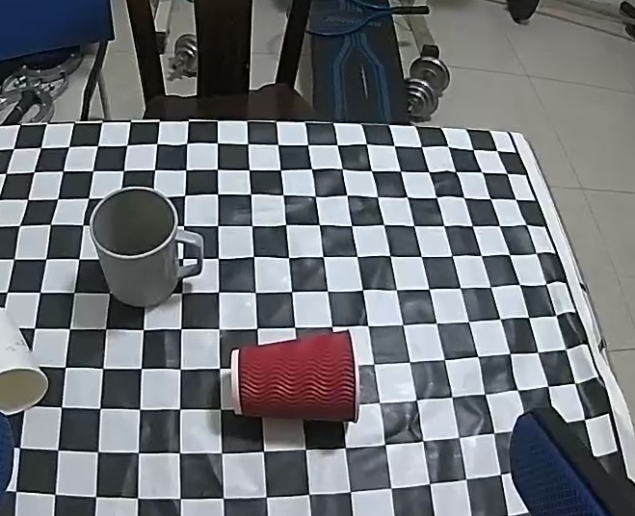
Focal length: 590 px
the point at column 71, row 12 z distance from camera:
122.7 cm
distance from camera to the point at column 506, row 136:
85.4 cm
the point at column 464, row 266 observed depth:
70.5 cm
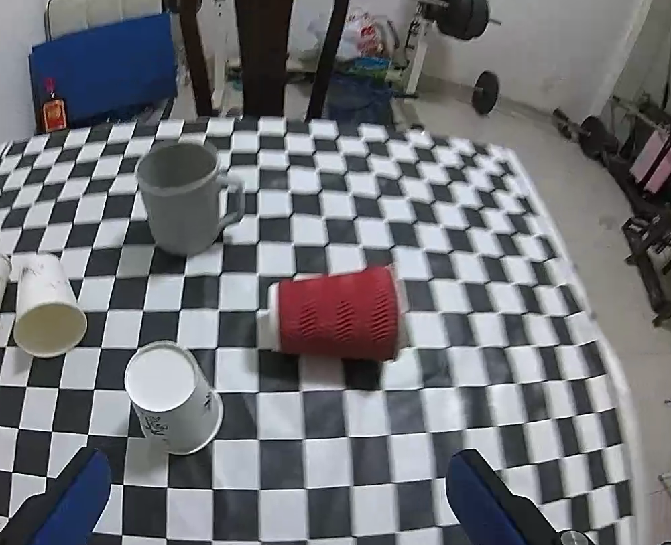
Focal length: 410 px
the point at column 288, row 52 z distance from camera:
201.6 cm
distance from camera to the point at column 350, row 420:
36.1 cm
the point at column 167, row 50 observed depth:
106.6 cm
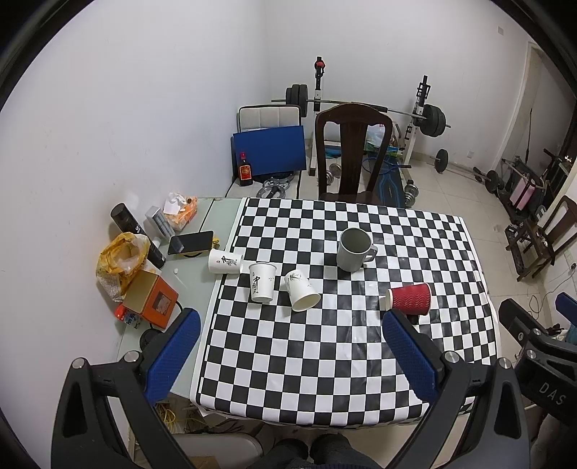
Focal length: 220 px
the point at column 188, row 77 z distance from camera:
64.9 cm
distance from camera to the point at column 350, row 185:
125.1 cm
the point at column 398, row 347 observed depth:
9.5 cm
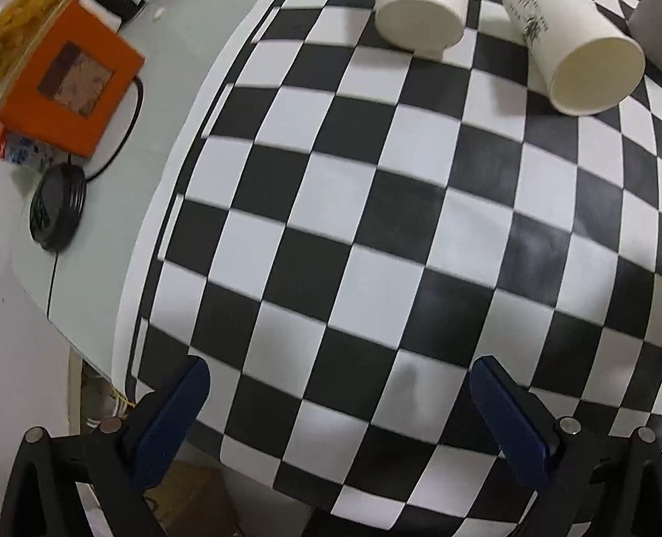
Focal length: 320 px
the point at column 338, row 462 z distance from camera:
15.9 cm
distance from camera to the point at column 256, row 259:
18.0 cm
the point at column 477, row 497 observed depth:
13.9 cm
